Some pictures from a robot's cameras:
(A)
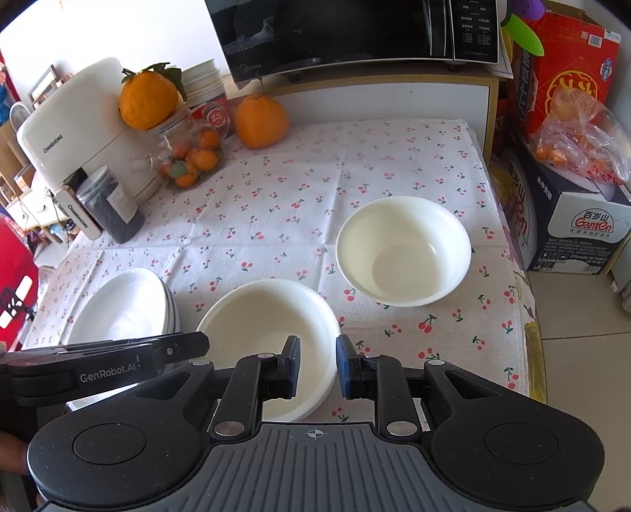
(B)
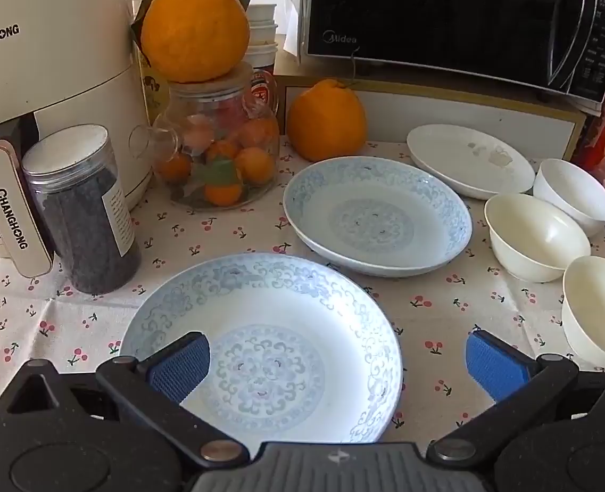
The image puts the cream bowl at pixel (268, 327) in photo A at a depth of 19.3 cm.
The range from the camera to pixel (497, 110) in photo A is 58.5 cm.
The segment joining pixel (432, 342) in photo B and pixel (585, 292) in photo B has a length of 15.9 cm.
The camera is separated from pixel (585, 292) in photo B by 28.6 cm.
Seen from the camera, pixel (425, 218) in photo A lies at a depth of 25.7 cm.
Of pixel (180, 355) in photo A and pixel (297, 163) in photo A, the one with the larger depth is pixel (297, 163) in photo A.
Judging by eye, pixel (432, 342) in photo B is 27.4 cm from the camera.
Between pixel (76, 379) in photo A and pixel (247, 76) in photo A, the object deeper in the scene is pixel (247, 76) in photo A.
